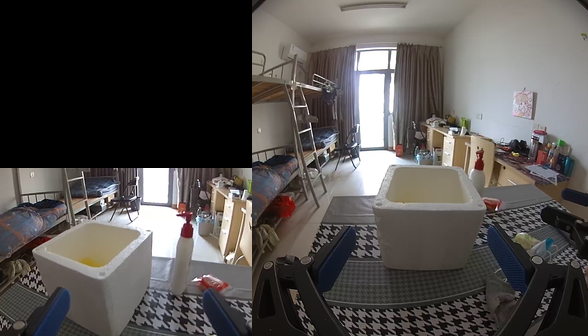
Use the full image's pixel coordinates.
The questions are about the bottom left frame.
Am I right that the pump bottle at (182,258) is wider than 16mm? Answer yes or no.
yes

How far is the pump bottle at (182,258) from the houndstooth tablecloth at (163,314) (mm)?
roughly 131mm

